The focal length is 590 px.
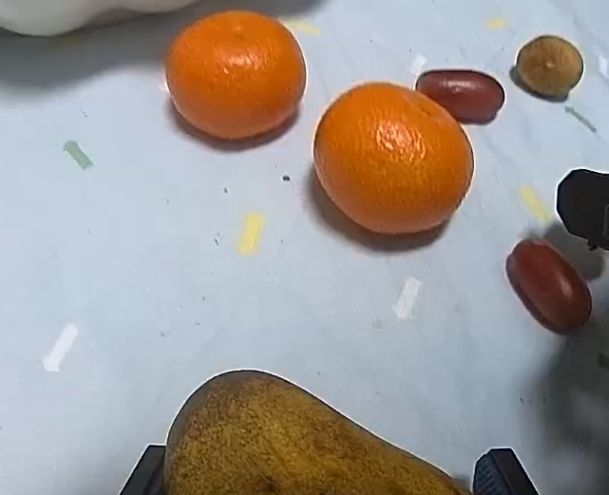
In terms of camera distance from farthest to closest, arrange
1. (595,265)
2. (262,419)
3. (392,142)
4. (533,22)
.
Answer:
1. (533,22)
2. (595,265)
3. (392,142)
4. (262,419)

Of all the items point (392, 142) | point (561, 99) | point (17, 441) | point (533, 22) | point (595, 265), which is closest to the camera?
point (17, 441)

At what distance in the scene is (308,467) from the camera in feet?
0.305

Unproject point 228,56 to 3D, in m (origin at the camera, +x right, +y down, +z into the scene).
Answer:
(-0.024, -0.059, 0.173)

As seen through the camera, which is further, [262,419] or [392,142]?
[392,142]

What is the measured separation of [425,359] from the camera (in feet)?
0.496

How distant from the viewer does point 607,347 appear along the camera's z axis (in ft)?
0.515

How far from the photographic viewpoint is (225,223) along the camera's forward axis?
6.81 inches

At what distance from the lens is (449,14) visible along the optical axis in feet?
0.828

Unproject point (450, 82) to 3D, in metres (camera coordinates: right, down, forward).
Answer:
(0.053, -0.061, 0.203)

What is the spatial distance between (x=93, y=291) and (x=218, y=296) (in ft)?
0.116

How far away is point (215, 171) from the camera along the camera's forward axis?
0.606ft

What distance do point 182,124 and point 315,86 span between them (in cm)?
5.2

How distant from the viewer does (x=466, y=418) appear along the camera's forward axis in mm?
142

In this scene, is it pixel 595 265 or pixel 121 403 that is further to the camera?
pixel 595 265

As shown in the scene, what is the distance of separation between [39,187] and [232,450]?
0.122 metres

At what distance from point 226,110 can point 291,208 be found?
0.120ft

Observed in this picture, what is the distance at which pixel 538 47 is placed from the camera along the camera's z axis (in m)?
0.213

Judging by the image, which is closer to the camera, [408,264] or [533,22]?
[408,264]

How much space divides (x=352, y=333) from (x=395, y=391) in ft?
0.065

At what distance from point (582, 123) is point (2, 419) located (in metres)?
0.230

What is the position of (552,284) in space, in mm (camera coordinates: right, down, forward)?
(71, 10, 156)

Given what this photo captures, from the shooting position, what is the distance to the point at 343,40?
0.761ft
